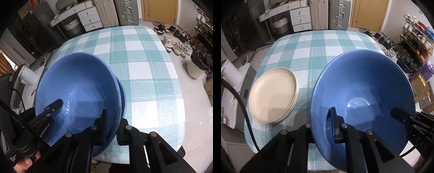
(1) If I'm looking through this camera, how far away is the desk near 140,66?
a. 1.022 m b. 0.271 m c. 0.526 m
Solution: b.
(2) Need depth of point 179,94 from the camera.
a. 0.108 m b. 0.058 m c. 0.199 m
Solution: c.
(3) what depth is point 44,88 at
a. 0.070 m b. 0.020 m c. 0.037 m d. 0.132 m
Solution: d.
